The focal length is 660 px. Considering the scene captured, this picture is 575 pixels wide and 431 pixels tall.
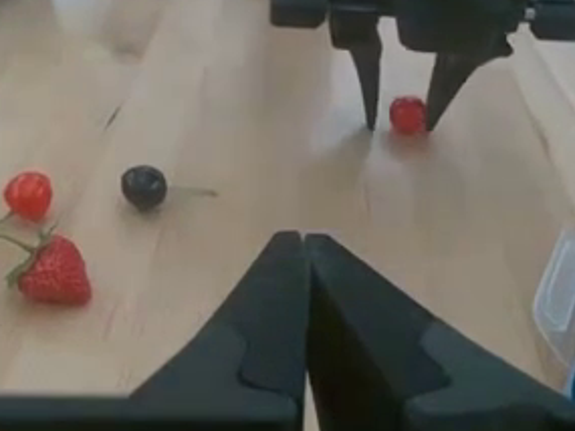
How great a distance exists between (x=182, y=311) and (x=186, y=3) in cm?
35.3

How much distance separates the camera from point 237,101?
18.18 inches

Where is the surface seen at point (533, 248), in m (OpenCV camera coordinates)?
(0.136, 0.018, 0.377)

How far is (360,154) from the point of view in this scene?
1.402 ft

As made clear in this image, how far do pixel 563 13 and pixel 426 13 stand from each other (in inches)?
4.26

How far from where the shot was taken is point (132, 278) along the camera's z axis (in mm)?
330

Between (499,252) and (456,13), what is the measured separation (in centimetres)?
13.4

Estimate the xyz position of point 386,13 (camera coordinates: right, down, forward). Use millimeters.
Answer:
(58, -120, 384)

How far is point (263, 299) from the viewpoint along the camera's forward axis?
0.079 metres

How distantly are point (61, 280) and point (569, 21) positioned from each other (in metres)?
0.320

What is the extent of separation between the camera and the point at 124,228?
356 mm

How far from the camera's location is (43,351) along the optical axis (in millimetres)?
293

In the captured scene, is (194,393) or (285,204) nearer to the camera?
(194,393)

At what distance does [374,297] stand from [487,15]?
0.281m

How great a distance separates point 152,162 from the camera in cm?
40.2

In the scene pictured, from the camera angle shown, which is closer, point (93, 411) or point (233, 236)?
point (93, 411)

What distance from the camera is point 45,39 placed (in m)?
0.506

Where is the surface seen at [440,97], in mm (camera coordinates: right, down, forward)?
(99, -78, 431)

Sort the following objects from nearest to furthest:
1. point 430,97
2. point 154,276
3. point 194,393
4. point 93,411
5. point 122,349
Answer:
point 93,411, point 194,393, point 122,349, point 154,276, point 430,97

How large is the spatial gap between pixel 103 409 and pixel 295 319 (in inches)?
1.62

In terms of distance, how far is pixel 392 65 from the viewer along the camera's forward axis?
52.0cm

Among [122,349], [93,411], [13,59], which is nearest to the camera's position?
[93,411]

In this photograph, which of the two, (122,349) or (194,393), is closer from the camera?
(194,393)
